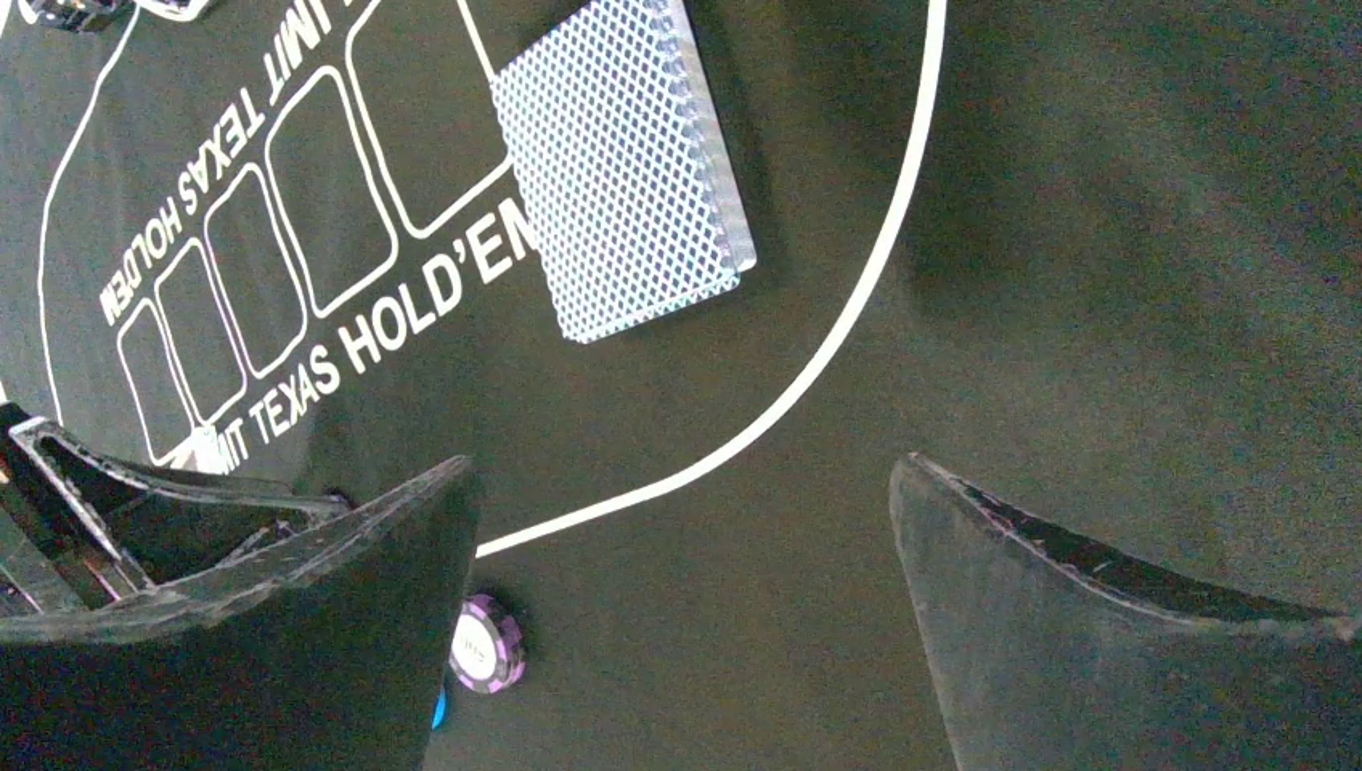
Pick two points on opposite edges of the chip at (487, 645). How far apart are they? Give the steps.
True size ≈ 3.9 cm
Edge pixels: (487, 596), (487, 693)
Size in pixels = 693 − 596 = 97 px
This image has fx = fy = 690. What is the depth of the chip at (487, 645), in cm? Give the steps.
Distance from the camera = focal length × true size ÷ size in pixels = 690 × 3.9 ÷ 97 = 27.7 cm
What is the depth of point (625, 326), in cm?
21.4
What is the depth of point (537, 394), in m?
0.254
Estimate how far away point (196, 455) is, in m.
0.411
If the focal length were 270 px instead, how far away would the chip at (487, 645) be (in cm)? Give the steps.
Distance from the camera = focal length × true size ÷ size in pixels = 270 × 3.9 ÷ 97 = 10.9 cm
